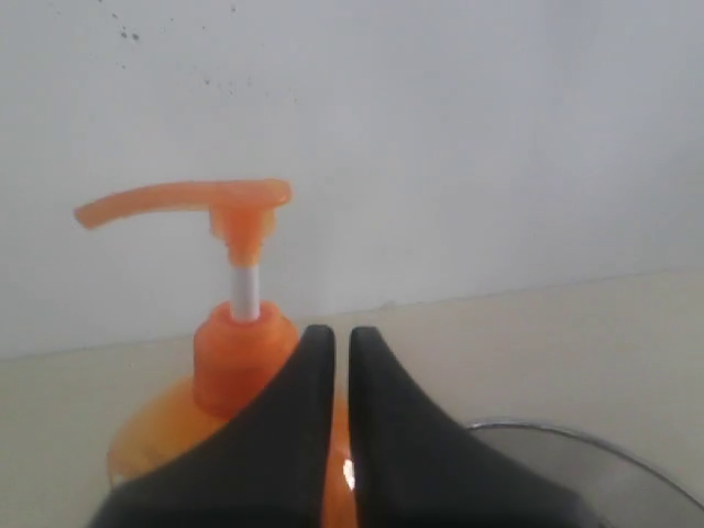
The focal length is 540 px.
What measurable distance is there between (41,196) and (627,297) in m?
0.766

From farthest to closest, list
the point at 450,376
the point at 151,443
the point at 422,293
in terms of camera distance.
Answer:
1. the point at 422,293
2. the point at 450,376
3. the point at 151,443

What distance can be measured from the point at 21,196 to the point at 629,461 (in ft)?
1.844

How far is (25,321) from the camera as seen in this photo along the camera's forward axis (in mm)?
569

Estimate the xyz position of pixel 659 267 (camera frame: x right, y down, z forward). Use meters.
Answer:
(0.497, 0.045, 0.879)

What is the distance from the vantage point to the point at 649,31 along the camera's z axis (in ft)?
2.203

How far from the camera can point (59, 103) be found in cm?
50.1

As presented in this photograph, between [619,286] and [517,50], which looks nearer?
[517,50]

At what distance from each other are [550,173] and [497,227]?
3.85 inches

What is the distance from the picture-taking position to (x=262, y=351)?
17.4 cm

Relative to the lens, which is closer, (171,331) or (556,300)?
(171,331)

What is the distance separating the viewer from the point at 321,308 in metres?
0.687

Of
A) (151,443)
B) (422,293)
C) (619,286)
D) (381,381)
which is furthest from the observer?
(619,286)

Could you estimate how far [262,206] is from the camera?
16.1cm

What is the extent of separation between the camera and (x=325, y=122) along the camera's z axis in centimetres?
59.0

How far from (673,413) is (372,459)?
0.599 m

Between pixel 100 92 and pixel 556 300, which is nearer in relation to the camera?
pixel 100 92

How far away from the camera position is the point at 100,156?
0.529 m

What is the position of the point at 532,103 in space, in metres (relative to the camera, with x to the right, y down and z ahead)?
(0.223, -0.165, 0.665)

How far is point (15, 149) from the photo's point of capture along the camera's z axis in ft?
1.650

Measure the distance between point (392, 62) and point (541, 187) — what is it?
11.01 inches

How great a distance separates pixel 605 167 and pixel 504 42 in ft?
0.828

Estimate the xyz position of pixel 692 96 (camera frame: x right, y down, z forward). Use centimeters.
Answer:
(46.6, -19.5, 74.5)
